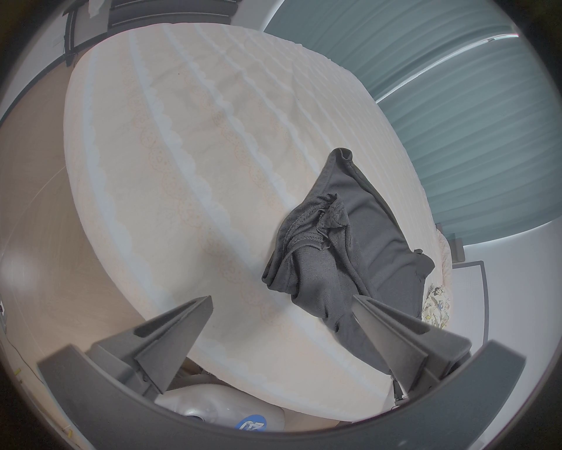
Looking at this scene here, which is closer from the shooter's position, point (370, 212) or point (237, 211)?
point (237, 211)

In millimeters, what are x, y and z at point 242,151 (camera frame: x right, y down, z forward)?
(-41, -79, 152)

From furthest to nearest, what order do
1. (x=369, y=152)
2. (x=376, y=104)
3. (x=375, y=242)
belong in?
1. (x=376, y=104)
2. (x=369, y=152)
3. (x=375, y=242)

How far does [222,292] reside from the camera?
11.4 centimetres

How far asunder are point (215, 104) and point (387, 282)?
40.1 centimetres

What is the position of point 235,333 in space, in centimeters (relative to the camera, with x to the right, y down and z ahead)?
(-3.8, 9.3, 11.0)

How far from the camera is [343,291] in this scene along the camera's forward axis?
178mm

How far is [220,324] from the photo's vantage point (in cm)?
10.7

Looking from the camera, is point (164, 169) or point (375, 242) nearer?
point (164, 169)

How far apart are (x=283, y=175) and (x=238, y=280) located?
123mm

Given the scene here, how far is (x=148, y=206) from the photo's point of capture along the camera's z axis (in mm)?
97

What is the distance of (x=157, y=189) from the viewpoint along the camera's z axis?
0.336 ft

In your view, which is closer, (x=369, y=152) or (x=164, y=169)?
(x=164, y=169)

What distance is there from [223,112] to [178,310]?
19.8 cm

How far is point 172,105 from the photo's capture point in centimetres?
11.7

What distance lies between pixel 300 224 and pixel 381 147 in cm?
52.0

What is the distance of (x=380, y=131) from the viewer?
1.722ft

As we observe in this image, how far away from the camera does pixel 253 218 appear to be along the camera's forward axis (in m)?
0.143

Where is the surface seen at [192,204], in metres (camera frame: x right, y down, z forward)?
(-0.074, -0.017, 0.116)

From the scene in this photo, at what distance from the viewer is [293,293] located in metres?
0.140

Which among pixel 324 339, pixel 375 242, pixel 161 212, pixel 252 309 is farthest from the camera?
pixel 375 242

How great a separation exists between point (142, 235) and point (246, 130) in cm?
15.4

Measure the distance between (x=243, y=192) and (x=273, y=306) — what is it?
112 millimetres
